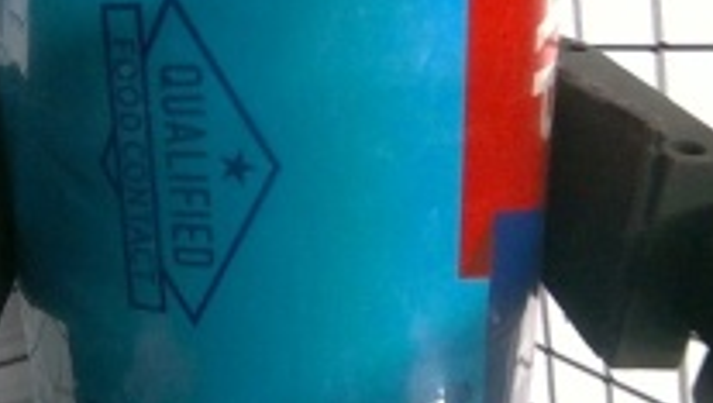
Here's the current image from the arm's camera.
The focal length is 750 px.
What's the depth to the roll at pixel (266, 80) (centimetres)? approx. 6.7 centimetres
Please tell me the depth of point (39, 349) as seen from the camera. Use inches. approx. 3.4 inches
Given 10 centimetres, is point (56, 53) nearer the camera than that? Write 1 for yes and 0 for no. 1
